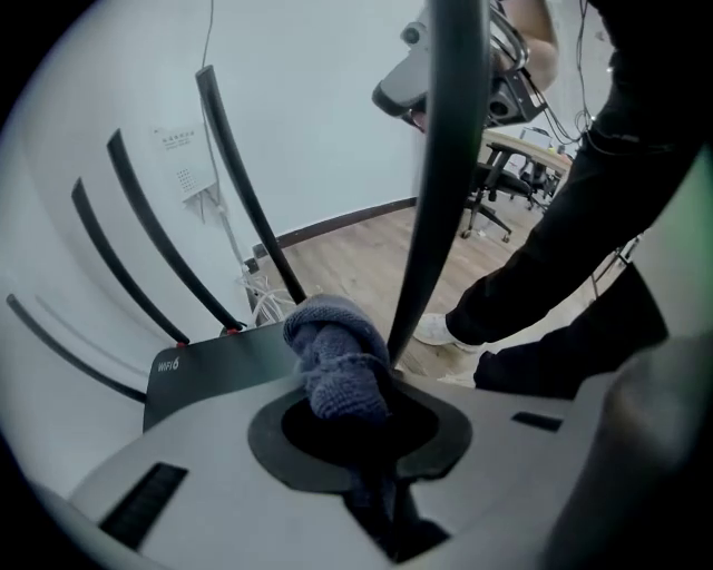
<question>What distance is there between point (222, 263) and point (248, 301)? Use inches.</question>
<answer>around 7.5 inches</answer>
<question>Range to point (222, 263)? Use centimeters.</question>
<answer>around 49.2 centimeters</answer>
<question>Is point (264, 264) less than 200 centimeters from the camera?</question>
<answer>yep</answer>
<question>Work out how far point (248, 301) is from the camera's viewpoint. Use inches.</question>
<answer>around 24.2 inches</answer>
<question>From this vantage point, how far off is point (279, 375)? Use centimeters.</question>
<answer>around 11.6 centimeters</answer>
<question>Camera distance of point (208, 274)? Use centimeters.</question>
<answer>around 35.0 centimeters</answer>
